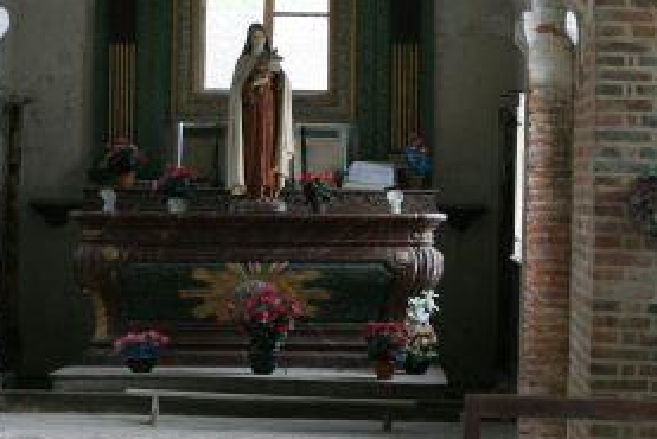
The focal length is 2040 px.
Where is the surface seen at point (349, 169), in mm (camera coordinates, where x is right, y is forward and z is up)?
(192, 18486, 451)

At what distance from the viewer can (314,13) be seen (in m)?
20.3

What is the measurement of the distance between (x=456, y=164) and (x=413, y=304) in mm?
3847

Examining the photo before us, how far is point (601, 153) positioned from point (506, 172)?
10.5 meters

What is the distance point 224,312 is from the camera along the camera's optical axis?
17.3 metres

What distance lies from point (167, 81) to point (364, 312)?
3.90m

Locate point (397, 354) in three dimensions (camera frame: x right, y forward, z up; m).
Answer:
(0.54, 16.18, -1.06)

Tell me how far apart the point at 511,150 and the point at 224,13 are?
10.5 ft

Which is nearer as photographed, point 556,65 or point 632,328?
point 632,328

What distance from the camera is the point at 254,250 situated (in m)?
17.3

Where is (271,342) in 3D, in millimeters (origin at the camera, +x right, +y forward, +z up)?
(-450, 16144, -972)

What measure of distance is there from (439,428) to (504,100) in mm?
5392

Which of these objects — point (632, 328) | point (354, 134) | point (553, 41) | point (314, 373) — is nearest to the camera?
point (632, 328)

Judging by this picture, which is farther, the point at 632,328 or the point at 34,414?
the point at 34,414

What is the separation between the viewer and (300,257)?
57.0 feet

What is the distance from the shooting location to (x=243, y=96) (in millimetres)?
17676

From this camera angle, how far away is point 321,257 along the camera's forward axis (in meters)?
17.4

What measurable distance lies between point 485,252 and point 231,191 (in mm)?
3604

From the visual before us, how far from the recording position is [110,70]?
2011cm

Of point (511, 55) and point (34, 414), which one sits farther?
point (511, 55)

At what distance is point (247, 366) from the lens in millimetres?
16926

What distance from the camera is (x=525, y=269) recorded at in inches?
534

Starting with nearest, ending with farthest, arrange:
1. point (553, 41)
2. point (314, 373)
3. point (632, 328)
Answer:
point (632, 328), point (553, 41), point (314, 373)
